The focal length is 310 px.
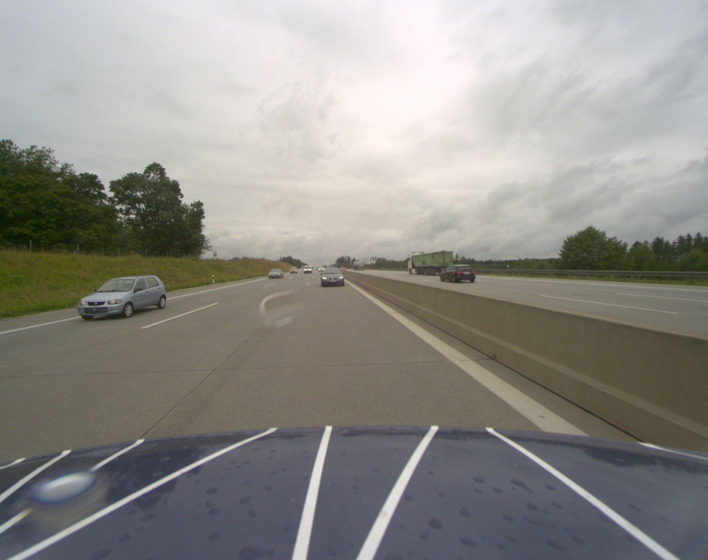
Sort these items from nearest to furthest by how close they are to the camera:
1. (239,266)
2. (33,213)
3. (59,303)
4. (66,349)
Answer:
(66,349), (59,303), (33,213), (239,266)

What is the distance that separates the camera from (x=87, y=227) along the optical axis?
31.5m

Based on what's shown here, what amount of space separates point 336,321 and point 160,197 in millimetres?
60486

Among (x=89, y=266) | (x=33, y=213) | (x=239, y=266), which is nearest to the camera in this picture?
(x=89, y=266)

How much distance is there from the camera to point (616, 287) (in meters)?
19.9

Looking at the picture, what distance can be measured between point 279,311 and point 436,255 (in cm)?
3495

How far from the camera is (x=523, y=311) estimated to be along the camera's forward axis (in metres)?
12.0

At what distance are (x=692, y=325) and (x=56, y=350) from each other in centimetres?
1581

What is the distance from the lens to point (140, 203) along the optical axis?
169 feet

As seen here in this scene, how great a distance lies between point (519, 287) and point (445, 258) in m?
20.2

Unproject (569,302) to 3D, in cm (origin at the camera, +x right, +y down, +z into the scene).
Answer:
(903, 92, 1419)

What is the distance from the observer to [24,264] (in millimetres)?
18263

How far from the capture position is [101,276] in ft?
76.0

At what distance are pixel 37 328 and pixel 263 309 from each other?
284 inches

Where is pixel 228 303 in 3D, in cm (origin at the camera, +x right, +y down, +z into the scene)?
(-623, 114, 1493)

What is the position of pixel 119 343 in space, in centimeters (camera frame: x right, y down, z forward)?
(-574, 153, 723)

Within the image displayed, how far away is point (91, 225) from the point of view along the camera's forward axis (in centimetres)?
3205

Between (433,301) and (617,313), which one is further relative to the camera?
(617,313)

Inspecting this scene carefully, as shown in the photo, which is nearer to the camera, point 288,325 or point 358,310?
point 288,325

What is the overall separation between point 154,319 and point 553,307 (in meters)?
14.9

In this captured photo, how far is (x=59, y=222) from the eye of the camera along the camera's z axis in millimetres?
28944

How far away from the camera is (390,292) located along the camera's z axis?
13455 mm
